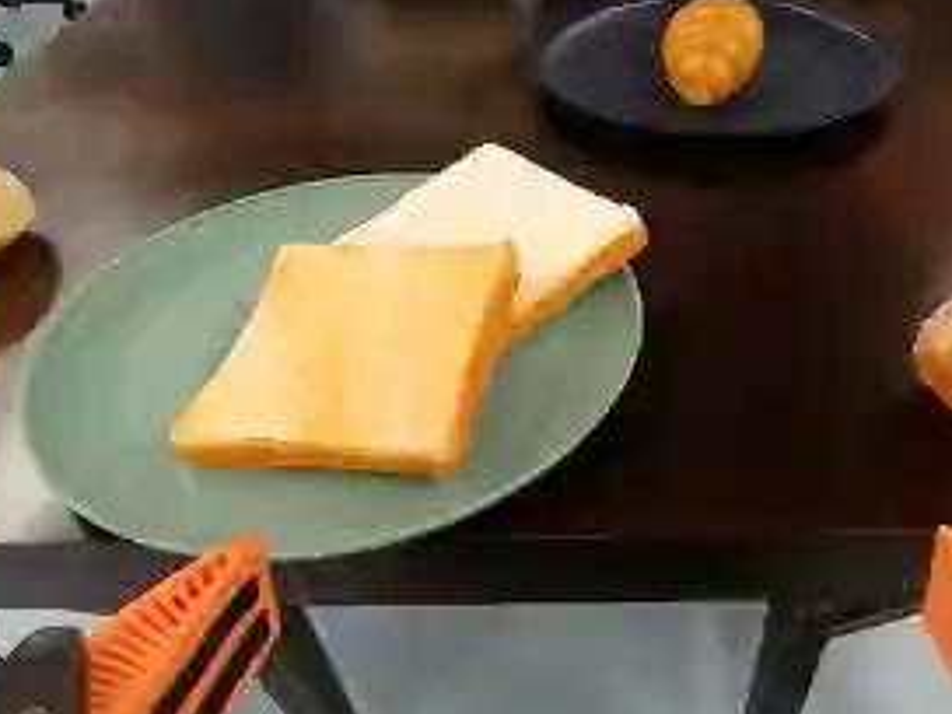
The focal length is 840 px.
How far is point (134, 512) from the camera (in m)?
0.28
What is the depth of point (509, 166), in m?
0.41
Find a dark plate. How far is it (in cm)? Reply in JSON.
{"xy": [607, 71], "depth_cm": 58.3}
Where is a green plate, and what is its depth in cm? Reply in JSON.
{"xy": [117, 393], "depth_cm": 32.5}
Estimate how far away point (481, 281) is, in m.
0.33
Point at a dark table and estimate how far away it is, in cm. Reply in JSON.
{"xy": [796, 306], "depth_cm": 38.8}
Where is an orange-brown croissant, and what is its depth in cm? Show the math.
Location: (712, 50)
Edge pixels: (659, 49), (761, 49)
Span in pixels = 761 - 659 = 102 px
Physical span ≈ 6.7 cm
Depth = focal length * physical span / span in pixels = 840 * 6.7 / 102 = 55.2 cm
